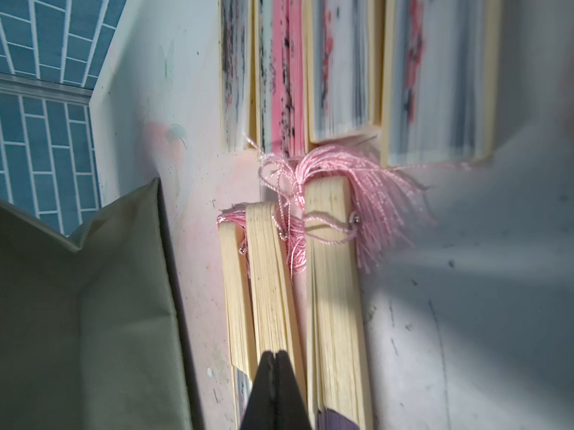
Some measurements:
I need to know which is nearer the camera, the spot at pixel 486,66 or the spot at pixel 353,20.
the spot at pixel 486,66
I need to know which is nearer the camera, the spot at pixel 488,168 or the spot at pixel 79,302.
the spot at pixel 488,168
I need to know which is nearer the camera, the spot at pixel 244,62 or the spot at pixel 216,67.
the spot at pixel 244,62
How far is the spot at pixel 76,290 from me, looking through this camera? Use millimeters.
roughly 236 mm
